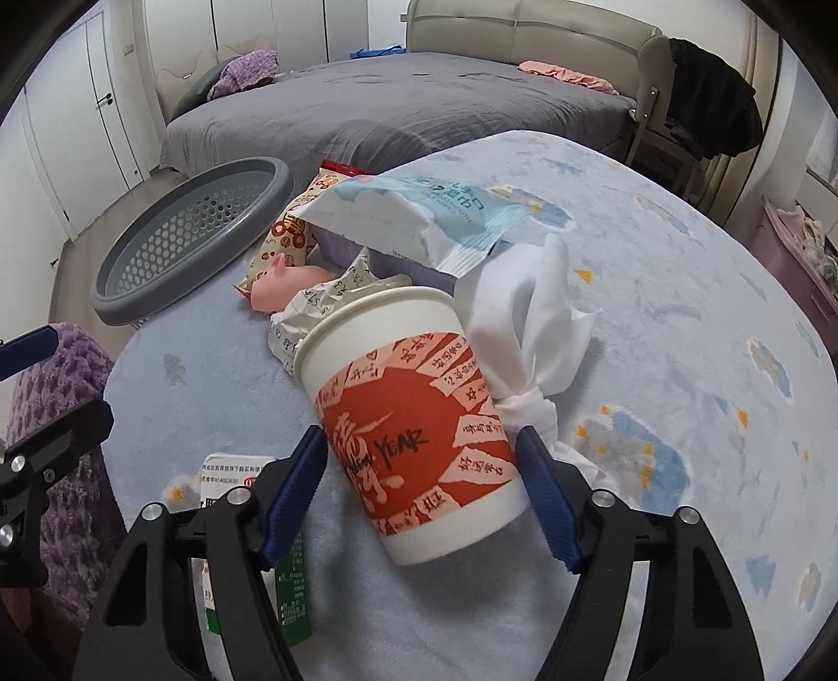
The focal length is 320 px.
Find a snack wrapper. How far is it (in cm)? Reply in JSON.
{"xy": [318, 301], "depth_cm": 14.6}
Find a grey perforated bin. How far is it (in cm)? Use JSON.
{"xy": [205, 223], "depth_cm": 36.4}
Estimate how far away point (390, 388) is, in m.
0.092
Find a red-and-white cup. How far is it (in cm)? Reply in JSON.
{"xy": [391, 376], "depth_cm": 9.3}
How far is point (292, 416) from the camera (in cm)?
15.3
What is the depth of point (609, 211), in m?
0.275
